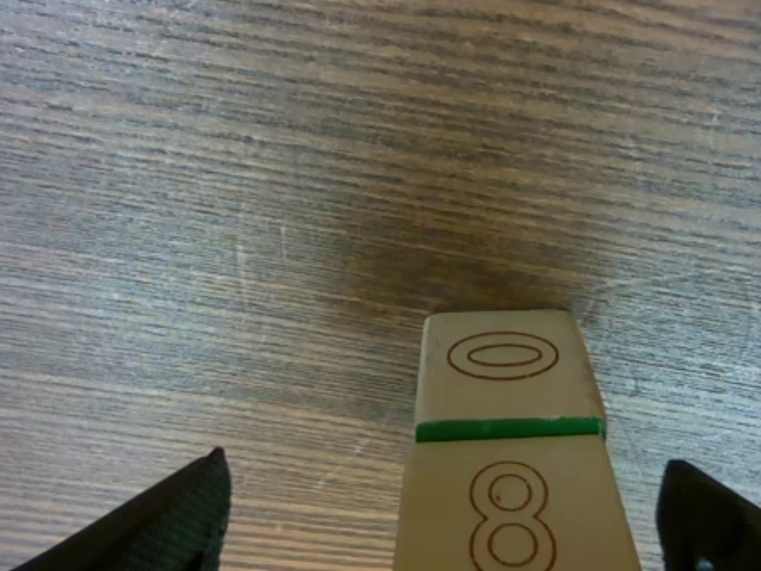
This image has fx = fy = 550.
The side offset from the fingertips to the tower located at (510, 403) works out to 1 centimeter right.
